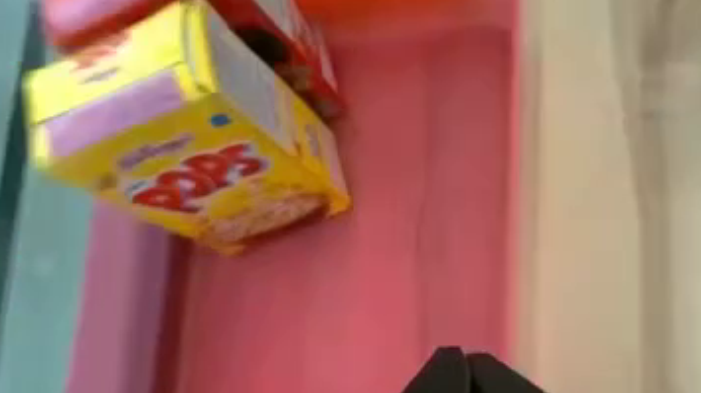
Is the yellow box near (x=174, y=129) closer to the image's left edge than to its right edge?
Yes.
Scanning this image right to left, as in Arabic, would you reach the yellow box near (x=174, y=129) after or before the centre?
After.
